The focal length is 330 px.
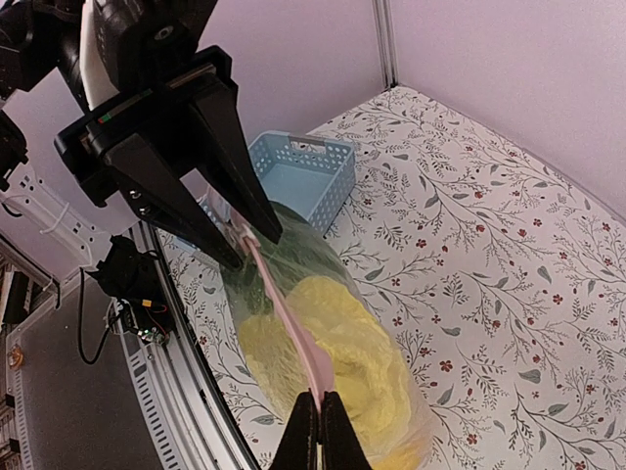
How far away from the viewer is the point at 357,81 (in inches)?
31.89

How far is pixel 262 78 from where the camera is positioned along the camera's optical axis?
667 mm

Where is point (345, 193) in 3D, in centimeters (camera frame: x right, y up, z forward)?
(5.6, 7.0, 58.4)

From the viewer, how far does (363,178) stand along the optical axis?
62.2cm

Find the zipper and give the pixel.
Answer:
(284, 304)

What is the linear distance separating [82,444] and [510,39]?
1.061m

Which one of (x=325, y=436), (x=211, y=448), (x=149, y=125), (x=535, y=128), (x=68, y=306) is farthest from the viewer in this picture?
(x=68, y=306)

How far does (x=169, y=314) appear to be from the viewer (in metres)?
0.528

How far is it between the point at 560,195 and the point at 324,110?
585 mm

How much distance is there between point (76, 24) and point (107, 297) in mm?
588

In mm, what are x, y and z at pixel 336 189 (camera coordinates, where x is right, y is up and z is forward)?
(38, 72, 547)

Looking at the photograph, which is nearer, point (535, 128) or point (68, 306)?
point (535, 128)

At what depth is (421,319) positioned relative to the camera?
1.434 feet

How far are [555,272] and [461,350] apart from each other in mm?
200

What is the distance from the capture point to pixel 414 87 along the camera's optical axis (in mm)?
794

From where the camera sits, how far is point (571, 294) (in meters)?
0.390

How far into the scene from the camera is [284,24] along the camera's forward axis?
1.998ft

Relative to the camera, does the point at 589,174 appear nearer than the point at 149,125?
No
